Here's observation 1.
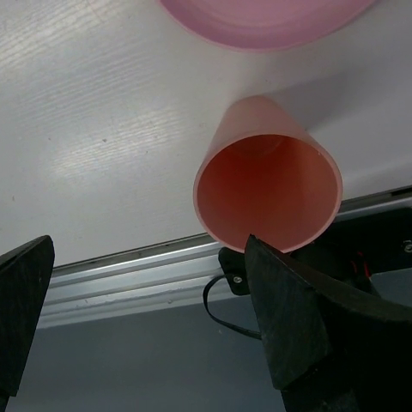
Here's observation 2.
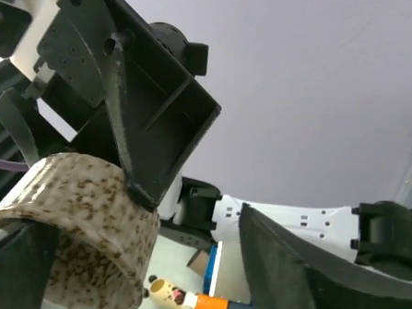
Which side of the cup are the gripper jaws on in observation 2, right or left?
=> right
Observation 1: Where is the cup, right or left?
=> right
